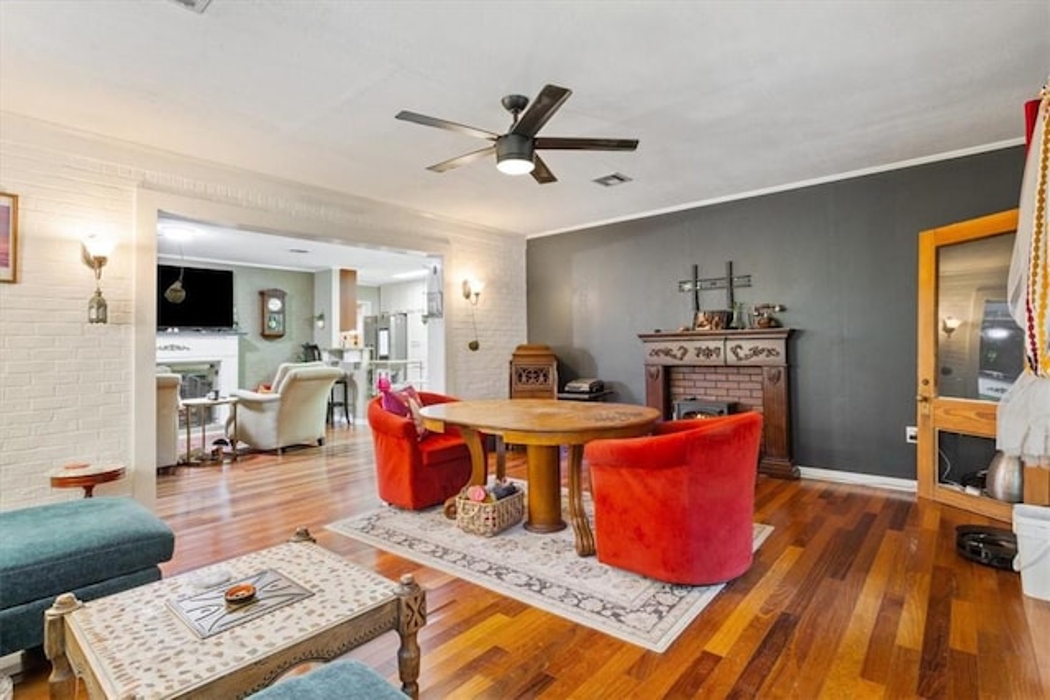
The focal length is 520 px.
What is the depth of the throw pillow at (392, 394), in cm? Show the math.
Opposite edges: (384, 373), (396, 415)
Real size ~ 33.1 cm
Size in the image = sqrt((396 - 384)**2 + (415 - 373)**2) = 44 px
Distance = focal length * real size / size in the image = 520 * 33.1 / 44 = 391.2 cm
